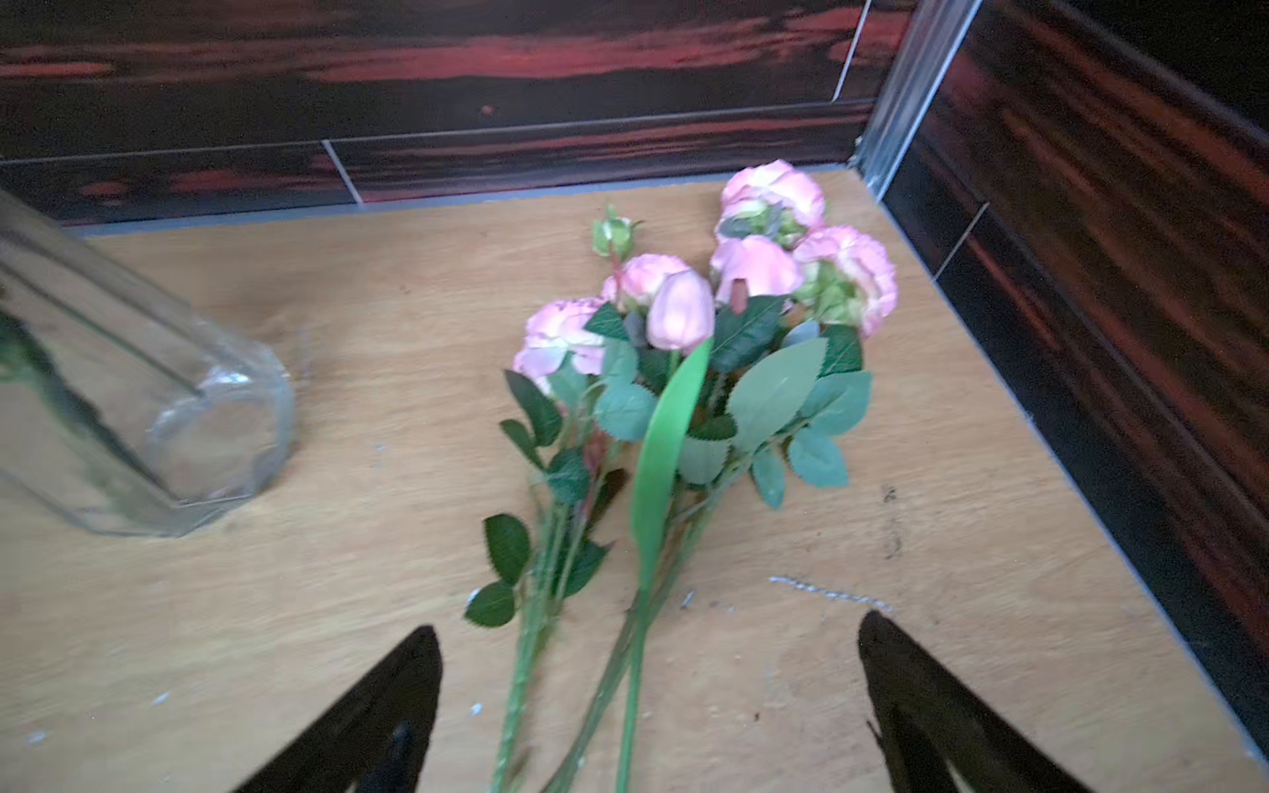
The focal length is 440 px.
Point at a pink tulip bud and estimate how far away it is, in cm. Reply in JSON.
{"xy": [681, 318], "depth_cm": 22.6}
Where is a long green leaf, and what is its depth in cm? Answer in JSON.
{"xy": [667, 427], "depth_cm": 20.1}
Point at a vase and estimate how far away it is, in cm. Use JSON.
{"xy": [147, 408], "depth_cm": 20.4}
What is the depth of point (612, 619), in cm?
22.7
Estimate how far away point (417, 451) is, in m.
0.273
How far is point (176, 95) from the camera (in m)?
0.328
